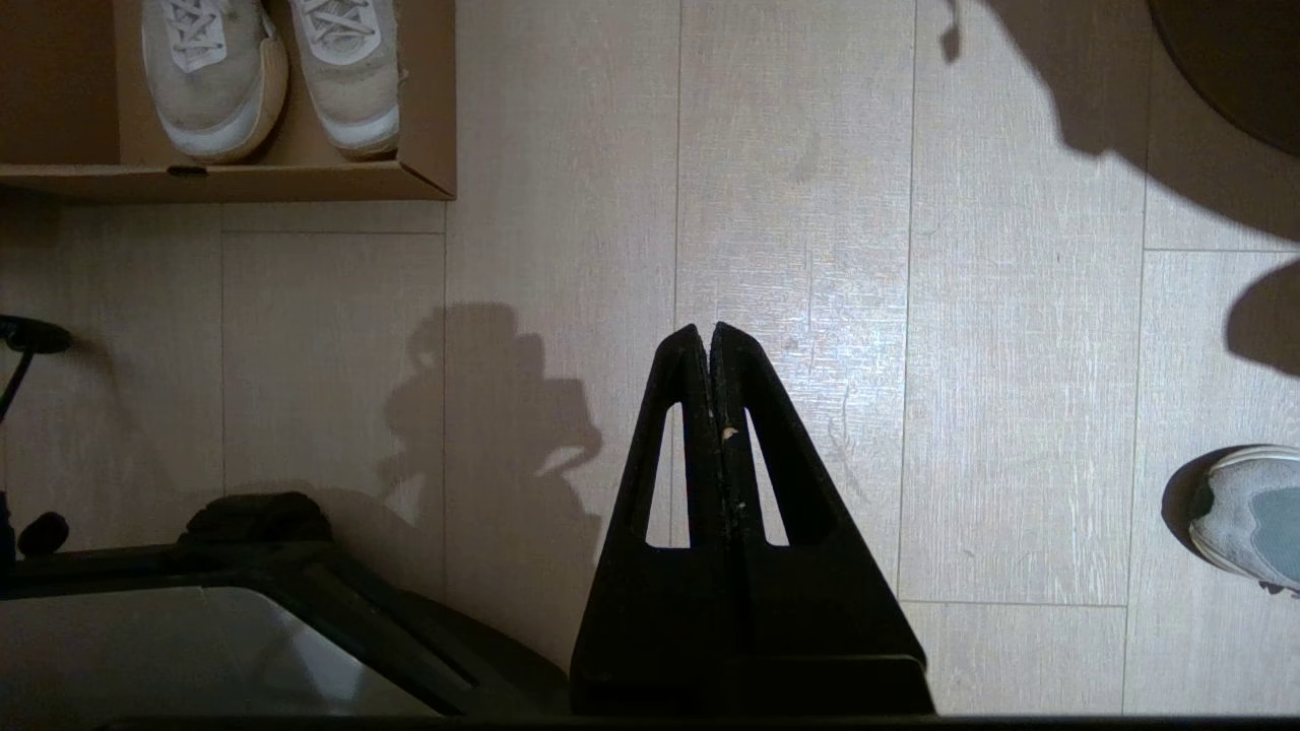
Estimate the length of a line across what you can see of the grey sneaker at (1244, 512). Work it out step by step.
True size ≈ 10.4 cm
Opposite edges: (1244, 448), (1244, 575)
Size in pixels = 575 - 448 = 127 px
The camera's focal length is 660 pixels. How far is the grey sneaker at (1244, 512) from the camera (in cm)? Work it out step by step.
Depth = focal length × true size / size in pixels = 660 × 10.4 / 127 = 54.0 cm
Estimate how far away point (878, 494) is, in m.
0.582
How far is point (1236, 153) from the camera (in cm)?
55.1
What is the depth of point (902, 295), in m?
0.569
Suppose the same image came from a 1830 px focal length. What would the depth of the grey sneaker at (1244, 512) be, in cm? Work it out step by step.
Depth = focal length × true size / size in pixels = 1830 × 10.4 / 127 = 149.9 cm
